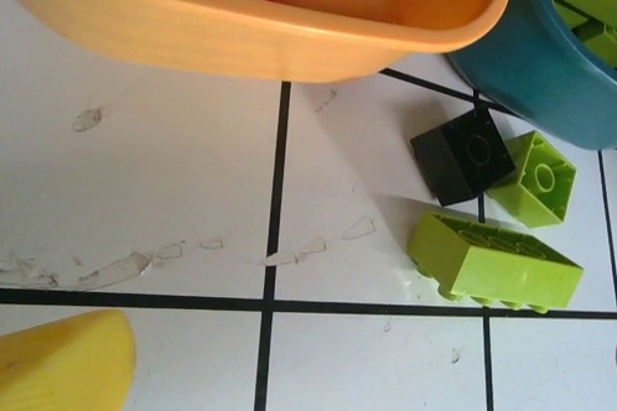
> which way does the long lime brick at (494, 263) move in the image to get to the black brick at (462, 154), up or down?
up
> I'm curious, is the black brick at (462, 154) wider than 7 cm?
no
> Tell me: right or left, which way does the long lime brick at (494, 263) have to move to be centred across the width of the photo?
left
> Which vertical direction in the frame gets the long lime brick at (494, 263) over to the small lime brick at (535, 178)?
up
